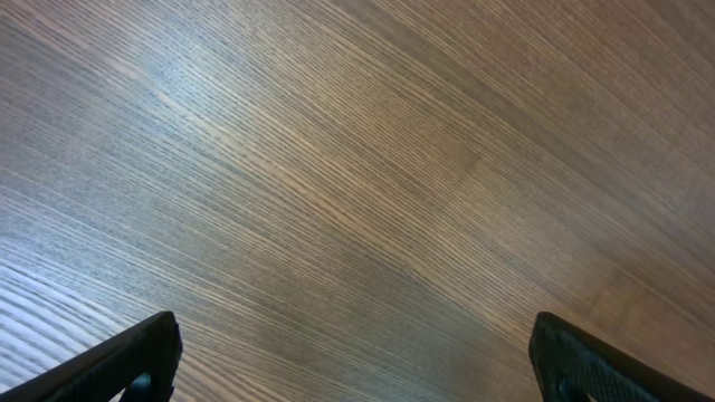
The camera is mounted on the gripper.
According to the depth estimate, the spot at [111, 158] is 8.4 inches from the camera.
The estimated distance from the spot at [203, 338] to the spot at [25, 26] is 8.2 inches.
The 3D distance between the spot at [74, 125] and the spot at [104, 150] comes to 0.8 inches.
